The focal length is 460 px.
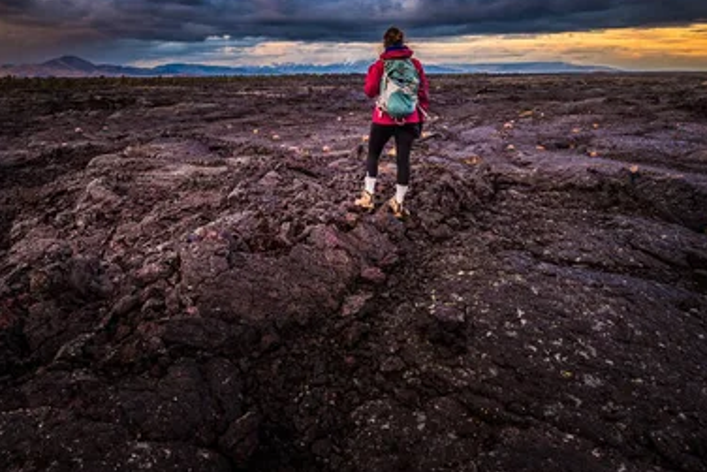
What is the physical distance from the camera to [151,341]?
5193 mm

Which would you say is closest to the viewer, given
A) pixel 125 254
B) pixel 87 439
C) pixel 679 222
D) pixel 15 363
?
pixel 87 439

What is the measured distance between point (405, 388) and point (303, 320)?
1.54m

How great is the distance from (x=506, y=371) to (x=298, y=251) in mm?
3098

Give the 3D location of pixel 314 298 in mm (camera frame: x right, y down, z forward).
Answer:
(-527, 793, 6208)

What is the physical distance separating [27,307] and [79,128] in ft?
57.9

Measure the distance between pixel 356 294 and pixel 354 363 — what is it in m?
1.21

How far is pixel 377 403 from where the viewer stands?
192 inches

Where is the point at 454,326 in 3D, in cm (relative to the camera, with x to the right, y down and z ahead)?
(114, 101, 562)

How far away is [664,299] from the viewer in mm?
6340

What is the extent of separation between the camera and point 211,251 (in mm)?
6447

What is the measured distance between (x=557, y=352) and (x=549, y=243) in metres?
2.86

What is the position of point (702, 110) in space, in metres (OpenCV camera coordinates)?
(15.97, -5.91, 22.21)

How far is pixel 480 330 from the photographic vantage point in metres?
5.66

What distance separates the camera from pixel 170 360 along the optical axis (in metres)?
5.02

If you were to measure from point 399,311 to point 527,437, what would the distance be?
2.06 metres

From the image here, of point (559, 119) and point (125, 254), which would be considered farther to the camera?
point (559, 119)

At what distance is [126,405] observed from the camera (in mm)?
4464

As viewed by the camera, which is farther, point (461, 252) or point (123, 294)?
point (461, 252)

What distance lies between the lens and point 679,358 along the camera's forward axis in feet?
17.7

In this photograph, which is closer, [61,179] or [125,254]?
[125,254]

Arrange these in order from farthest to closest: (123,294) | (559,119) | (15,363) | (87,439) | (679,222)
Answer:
(559,119) > (679,222) > (123,294) > (15,363) > (87,439)

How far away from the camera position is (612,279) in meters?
6.74
